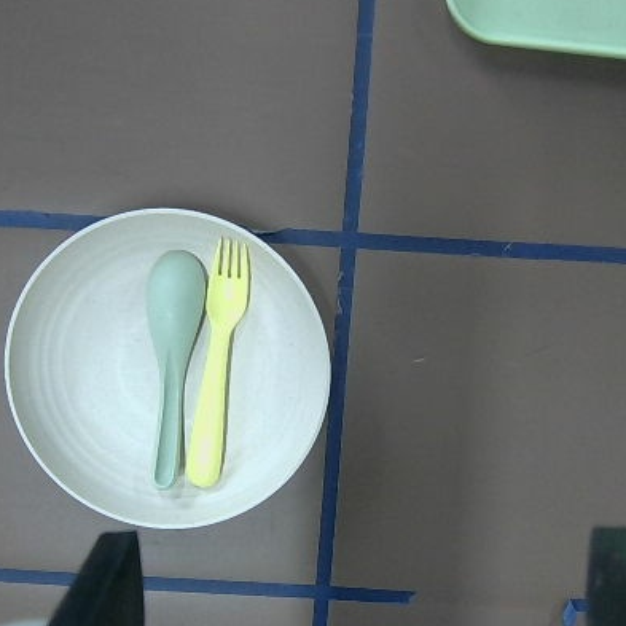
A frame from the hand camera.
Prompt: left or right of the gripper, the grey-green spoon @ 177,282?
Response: left

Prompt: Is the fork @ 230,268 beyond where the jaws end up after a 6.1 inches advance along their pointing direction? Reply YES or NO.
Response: YES

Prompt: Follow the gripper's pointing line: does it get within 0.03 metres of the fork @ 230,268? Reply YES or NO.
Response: NO

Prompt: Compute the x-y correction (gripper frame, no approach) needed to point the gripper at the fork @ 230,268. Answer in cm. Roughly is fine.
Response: left by 7, up by 4

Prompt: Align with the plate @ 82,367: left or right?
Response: left

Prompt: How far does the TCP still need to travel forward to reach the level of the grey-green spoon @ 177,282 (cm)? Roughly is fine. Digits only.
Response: 31

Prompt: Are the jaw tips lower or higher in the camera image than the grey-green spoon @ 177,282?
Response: lower

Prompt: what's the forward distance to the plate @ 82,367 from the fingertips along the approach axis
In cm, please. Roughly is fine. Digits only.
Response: 31

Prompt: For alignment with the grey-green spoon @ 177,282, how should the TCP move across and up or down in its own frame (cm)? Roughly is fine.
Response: left by 10, up by 3

